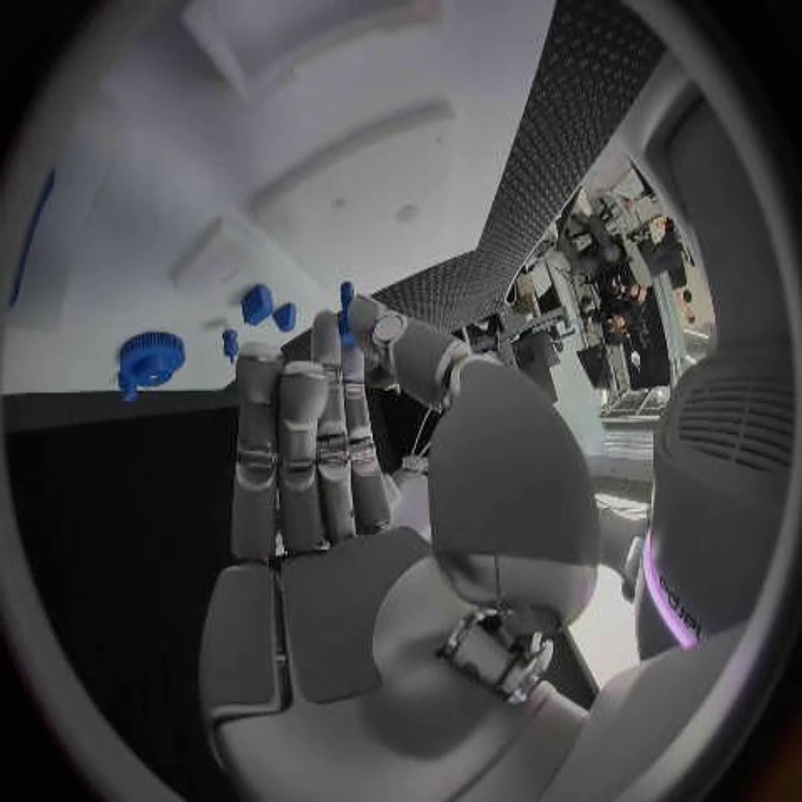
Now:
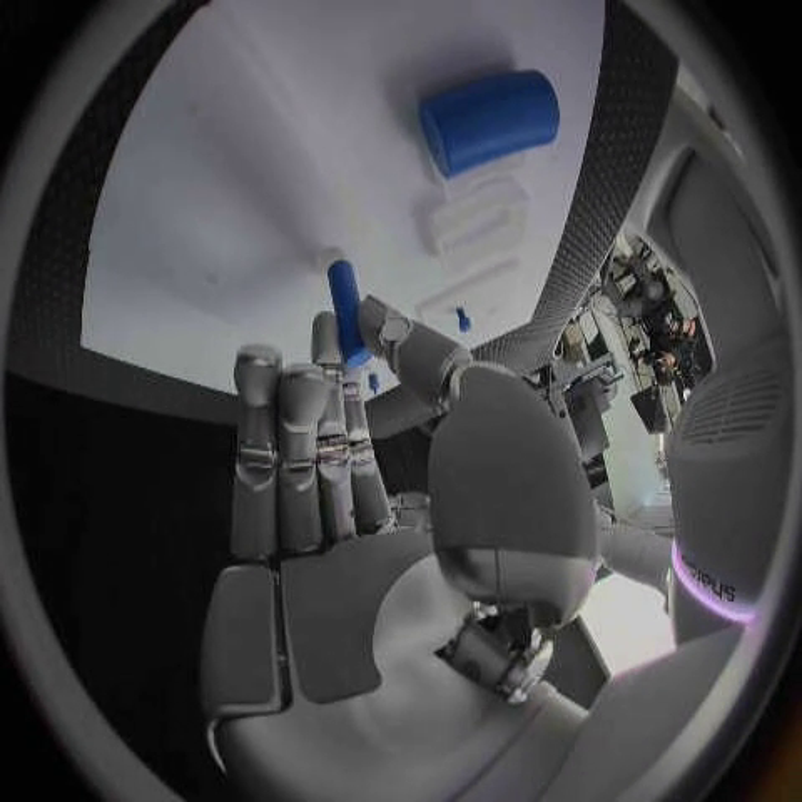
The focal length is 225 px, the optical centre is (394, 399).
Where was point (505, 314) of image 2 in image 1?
[436, 232]
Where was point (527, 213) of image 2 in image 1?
[461, 0]
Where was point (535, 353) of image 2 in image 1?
[483, 298]
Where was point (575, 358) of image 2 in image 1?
[525, 309]
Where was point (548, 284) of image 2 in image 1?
[506, 193]
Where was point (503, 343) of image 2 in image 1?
[439, 280]
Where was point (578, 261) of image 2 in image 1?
[554, 165]
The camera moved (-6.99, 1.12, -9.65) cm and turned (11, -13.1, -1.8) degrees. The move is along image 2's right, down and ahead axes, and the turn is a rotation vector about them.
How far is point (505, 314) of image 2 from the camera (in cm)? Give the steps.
In image 1: (436, 232)
Lens distortion: too large to triangulate
Depth: about 27.7 cm
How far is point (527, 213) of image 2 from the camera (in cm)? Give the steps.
In image 1: (461, 0)
Lens distortion: too large to triangulate
Depth: about 13.7 cm
